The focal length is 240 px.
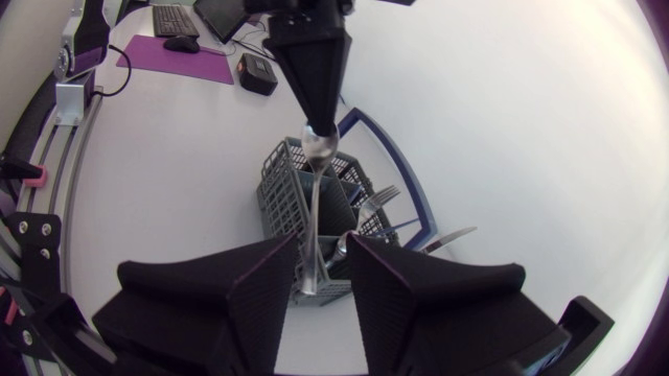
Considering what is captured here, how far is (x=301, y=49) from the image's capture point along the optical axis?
12.0 cm

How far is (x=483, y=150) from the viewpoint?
62.5cm

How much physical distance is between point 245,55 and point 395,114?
58.2 cm

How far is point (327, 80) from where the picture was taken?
5.31 inches

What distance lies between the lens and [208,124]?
43.8 centimetres

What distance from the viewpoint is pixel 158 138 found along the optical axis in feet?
1.102

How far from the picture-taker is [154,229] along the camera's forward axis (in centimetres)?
24.5

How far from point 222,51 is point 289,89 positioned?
0.289 m

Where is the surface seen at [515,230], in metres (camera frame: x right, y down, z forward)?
(0.574, 0.163, 0.532)

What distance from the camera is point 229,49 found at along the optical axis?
75.6cm

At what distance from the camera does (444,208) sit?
0.713 meters

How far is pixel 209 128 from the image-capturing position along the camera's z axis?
431 millimetres

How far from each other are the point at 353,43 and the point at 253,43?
481 mm

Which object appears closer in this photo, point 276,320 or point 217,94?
point 276,320

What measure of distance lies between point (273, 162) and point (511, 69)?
0.777 metres

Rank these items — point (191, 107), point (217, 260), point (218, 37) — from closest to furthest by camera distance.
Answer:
point (217, 260)
point (191, 107)
point (218, 37)

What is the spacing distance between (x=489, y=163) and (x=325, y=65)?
0.702 metres

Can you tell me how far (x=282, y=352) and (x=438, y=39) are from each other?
1.009m

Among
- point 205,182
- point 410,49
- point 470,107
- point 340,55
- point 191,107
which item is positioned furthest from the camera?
point 410,49

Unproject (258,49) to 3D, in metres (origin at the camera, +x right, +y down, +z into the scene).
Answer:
(-0.297, -0.568, 0.930)

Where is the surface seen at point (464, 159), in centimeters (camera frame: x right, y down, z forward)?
(44.8, -5.4, 67.0)

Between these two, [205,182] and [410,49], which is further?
[410,49]

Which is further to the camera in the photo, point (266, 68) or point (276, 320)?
point (266, 68)
